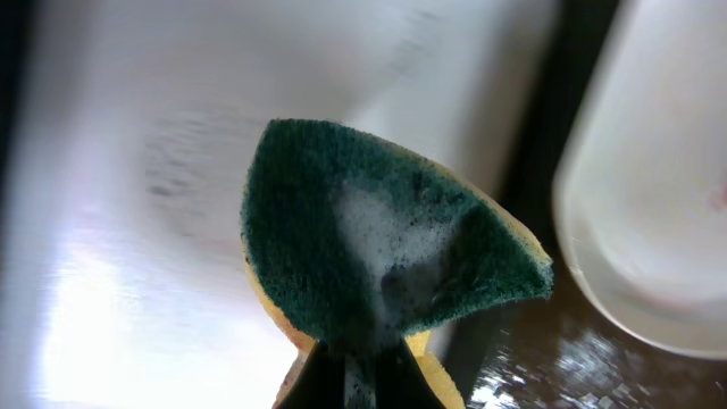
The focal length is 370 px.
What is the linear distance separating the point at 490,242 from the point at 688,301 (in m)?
0.160

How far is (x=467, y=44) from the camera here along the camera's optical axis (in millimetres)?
140

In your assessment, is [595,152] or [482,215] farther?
[595,152]

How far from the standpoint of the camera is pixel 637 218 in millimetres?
162

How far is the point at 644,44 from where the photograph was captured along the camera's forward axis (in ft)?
0.456

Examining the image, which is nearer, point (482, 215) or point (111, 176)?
point (482, 215)

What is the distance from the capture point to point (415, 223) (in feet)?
0.273

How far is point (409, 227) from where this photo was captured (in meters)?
0.083

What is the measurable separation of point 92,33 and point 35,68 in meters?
0.024

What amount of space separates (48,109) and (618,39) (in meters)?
0.215

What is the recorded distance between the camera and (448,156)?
0.147m

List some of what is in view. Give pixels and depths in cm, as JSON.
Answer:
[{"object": "foamy green-and-yellow sponge", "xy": [386, 238], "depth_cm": 8.3}]

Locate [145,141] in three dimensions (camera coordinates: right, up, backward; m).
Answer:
(-0.082, 0.024, -0.137)

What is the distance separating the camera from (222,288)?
5.95 inches

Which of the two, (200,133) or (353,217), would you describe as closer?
(353,217)

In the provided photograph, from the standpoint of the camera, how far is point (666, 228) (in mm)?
164

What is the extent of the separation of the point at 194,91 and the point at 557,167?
0.145 metres

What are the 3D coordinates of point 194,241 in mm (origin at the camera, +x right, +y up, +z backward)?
(-67, -14, -146)
